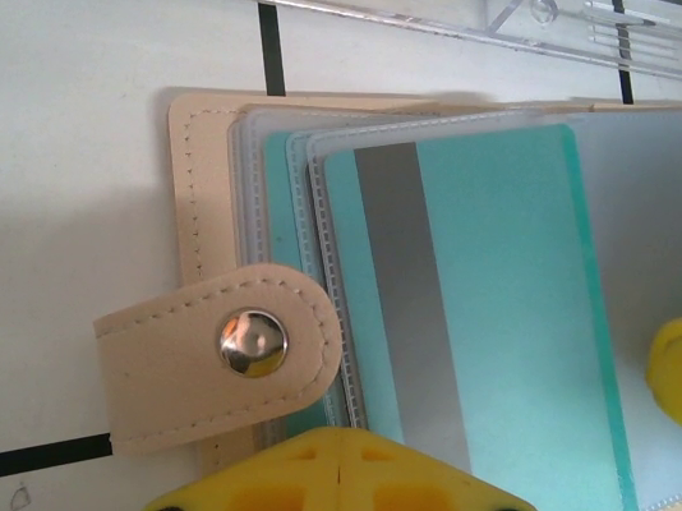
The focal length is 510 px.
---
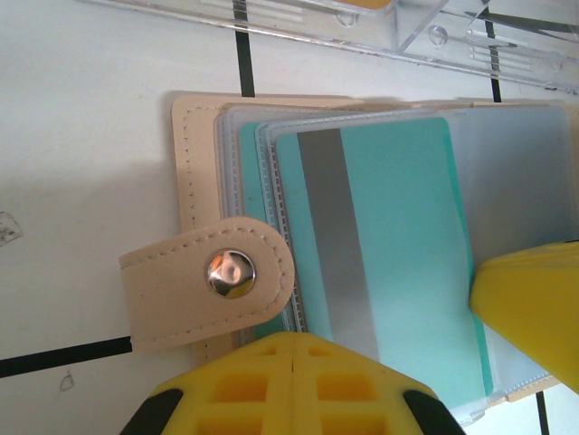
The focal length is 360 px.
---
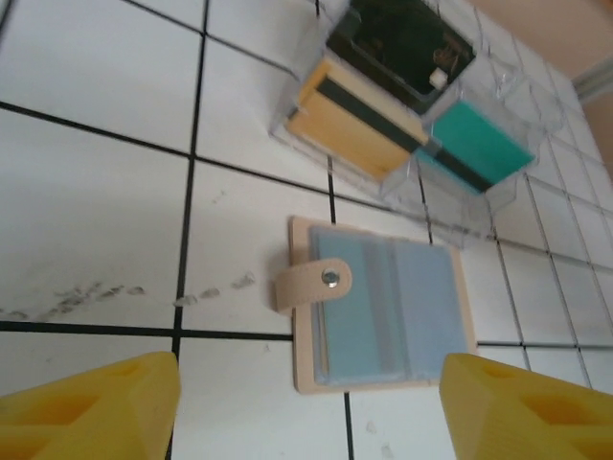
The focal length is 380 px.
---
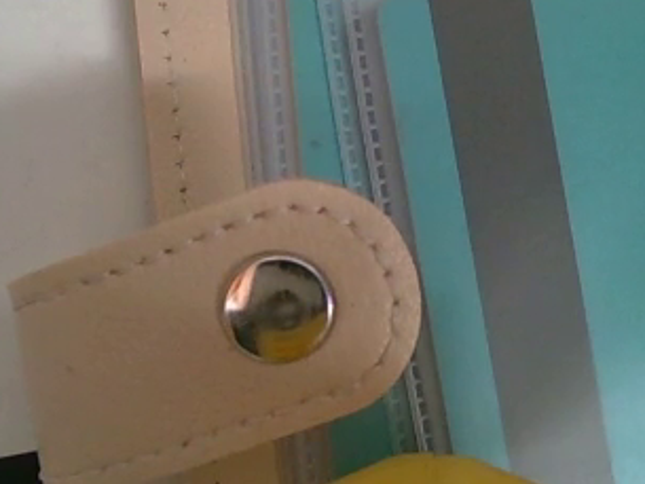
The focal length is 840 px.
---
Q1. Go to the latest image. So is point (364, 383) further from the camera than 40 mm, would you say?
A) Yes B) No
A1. A

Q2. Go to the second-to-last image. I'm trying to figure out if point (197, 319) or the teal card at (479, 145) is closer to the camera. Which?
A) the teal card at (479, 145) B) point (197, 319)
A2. B

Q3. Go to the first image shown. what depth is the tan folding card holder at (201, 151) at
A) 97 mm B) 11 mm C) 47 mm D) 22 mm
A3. A

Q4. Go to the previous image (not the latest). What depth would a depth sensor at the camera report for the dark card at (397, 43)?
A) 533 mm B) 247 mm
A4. B

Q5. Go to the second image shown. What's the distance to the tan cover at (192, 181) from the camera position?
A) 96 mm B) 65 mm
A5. A

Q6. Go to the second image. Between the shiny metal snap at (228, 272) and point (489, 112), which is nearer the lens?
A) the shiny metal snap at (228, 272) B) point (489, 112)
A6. A

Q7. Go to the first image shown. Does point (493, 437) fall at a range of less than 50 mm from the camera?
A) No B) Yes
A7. A

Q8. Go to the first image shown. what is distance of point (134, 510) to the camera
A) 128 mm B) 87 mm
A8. B

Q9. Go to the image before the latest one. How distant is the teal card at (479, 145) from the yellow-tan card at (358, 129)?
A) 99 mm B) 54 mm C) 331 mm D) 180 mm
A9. A

